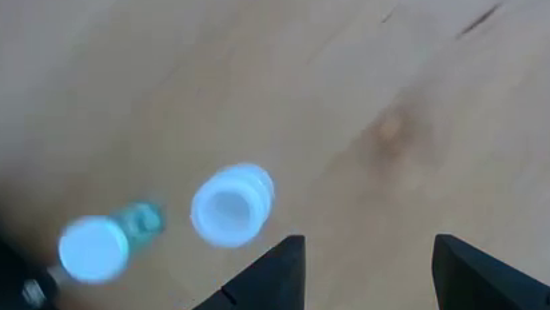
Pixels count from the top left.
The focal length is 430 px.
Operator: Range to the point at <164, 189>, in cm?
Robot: 25.1 cm
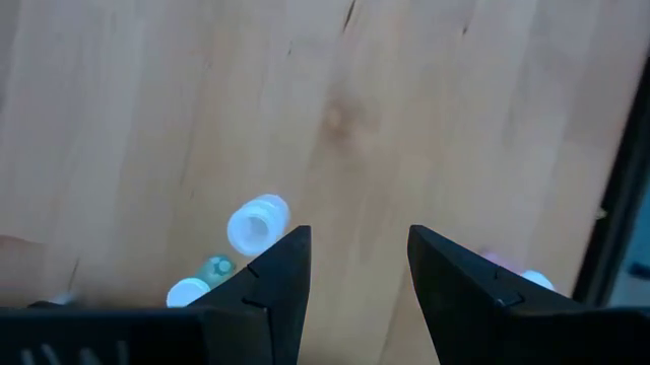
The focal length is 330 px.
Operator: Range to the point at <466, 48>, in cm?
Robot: 25.2 cm
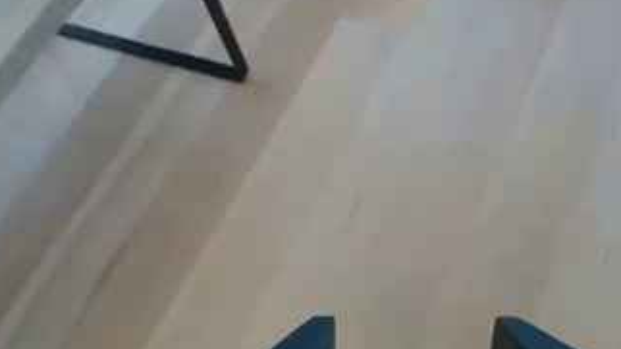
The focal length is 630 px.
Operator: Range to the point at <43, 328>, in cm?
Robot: 36.9 cm
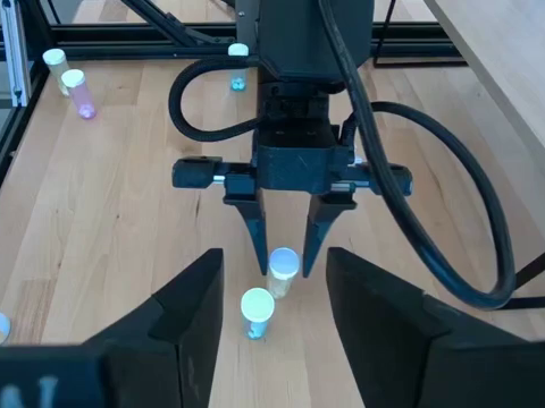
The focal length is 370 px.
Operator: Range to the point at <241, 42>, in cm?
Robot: 56.5 cm
